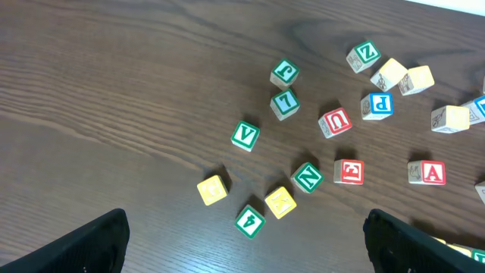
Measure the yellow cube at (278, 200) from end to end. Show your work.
Physical size ≈ 3.1 cm
Edges: (273, 192), (287, 212)
Size in the image = sqrt((287 - 273)^2 + (212 - 192)^2) = 24 px
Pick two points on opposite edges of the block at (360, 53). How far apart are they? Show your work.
Physical size ≈ 3.4 cm
Edges: (356, 46), (369, 66)
Size in the image = sqrt((369 - 356)^2 + (66 - 46)^2) = 24 px
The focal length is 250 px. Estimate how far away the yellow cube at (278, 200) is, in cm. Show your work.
Distance = focal length * physical size / size in the image = 250 * 3.1 / 24 = 32.3 cm
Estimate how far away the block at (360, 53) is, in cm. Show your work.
Distance = focal length * physical size / size in the image = 250 * 3.4 / 24 = 35.4 cm
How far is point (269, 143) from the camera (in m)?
0.360
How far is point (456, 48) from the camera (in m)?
0.381
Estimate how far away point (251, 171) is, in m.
0.353
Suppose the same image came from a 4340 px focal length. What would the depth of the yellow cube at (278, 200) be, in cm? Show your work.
Distance = focal length * physical size / size in the image = 4340 * 3.1 / 24 = 560.6 cm
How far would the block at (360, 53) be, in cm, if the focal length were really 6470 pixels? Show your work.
Distance = focal length * physical size / size in the image = 6470 * 3.4 / 24 = 916.6 cm
